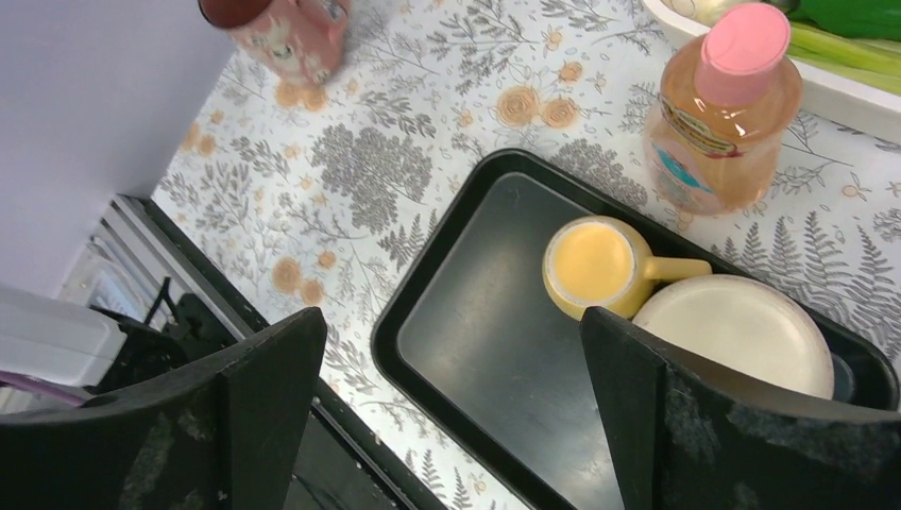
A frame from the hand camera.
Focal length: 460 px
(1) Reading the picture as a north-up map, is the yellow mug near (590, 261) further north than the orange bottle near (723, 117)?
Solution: no
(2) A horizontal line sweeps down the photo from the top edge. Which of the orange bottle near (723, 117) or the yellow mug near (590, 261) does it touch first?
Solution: the orange bottle
